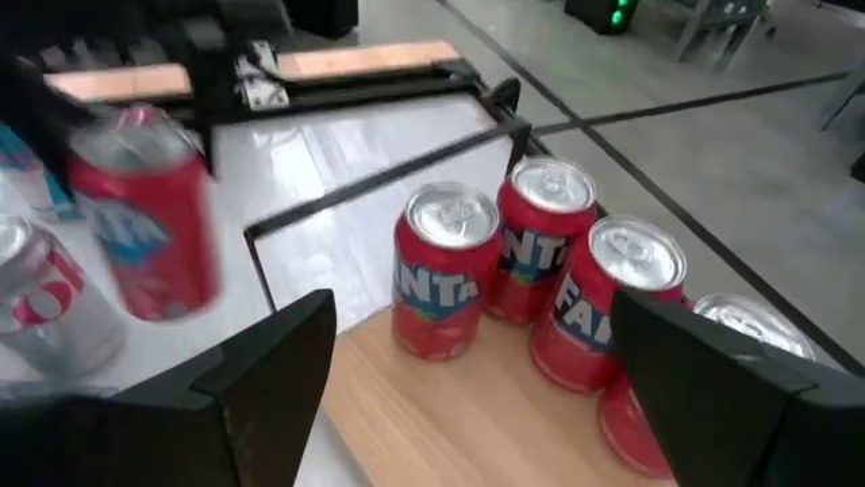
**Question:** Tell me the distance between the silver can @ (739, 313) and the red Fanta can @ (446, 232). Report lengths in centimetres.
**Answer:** 15.5 cm.

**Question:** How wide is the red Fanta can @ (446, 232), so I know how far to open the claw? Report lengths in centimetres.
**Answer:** 5.9 cm.

